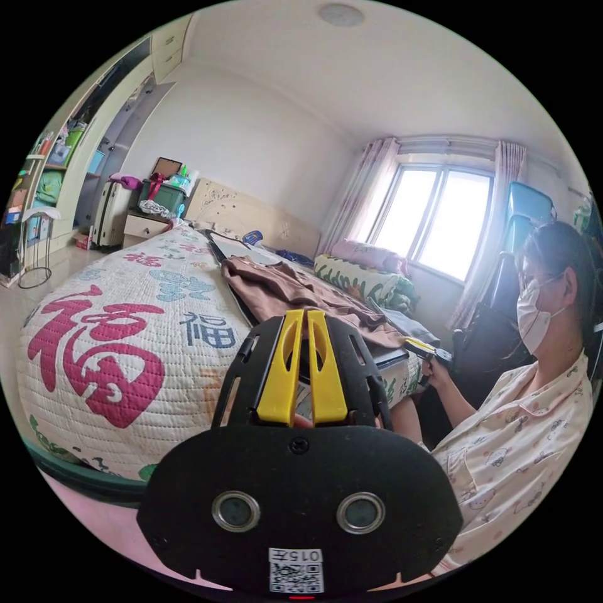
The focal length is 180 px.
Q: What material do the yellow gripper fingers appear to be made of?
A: Plastic
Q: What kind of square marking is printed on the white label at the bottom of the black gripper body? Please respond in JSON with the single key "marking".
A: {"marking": "QR code"}
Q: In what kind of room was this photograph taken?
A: A bedroom
Q: Camera-to-spot seen at column 392, row 357 range in m? Use a full sentence.
A: The range from the camera to the spot seen at column 392, row 357 is 0.55 m.
